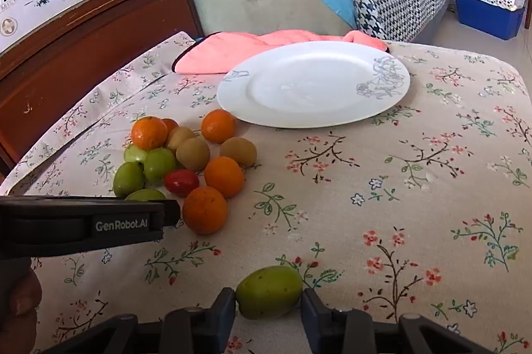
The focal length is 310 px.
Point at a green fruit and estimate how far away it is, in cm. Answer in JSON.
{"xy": [269, 291], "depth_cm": 13.8}
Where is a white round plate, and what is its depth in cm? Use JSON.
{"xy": [313, 83], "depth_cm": 30.7}
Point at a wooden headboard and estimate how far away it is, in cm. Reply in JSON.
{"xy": [29, 87], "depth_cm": 32.5}
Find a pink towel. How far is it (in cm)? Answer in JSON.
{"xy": [220, 51], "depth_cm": 38.9}
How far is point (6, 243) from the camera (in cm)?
8.3
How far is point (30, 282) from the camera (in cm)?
11.7
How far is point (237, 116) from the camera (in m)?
0.270
